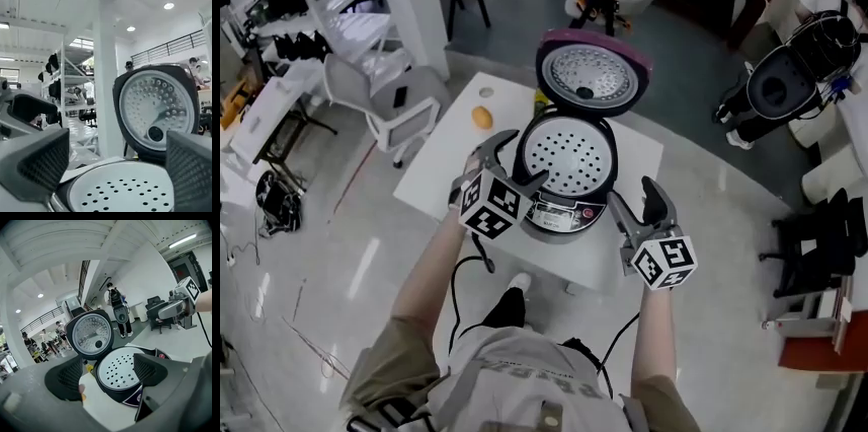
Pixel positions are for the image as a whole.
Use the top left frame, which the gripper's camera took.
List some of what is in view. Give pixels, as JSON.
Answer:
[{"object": "tray", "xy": [121, 197]}]

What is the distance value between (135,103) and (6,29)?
12.881 feet

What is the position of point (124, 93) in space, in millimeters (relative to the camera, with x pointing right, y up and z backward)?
(57, 36, -416)

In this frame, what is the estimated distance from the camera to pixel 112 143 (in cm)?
174.0

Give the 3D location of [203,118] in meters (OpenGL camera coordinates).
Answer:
(0.834, -0.156, -1.019)

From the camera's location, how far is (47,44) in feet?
12.489

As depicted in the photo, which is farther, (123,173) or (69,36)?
(69,36)

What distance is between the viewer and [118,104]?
443mm

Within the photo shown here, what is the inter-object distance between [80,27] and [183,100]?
2.727 m

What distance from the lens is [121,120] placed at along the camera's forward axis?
1.496ft

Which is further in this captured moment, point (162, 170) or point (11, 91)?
point (162, 170)

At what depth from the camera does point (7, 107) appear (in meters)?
0.207

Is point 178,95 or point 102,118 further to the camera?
point 102,118

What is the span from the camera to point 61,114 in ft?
5.362

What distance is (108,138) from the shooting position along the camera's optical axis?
5.577 feet

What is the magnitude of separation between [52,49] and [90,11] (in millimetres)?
3047

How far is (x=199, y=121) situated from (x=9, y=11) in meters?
3.295

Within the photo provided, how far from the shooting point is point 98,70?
1679 millimetres
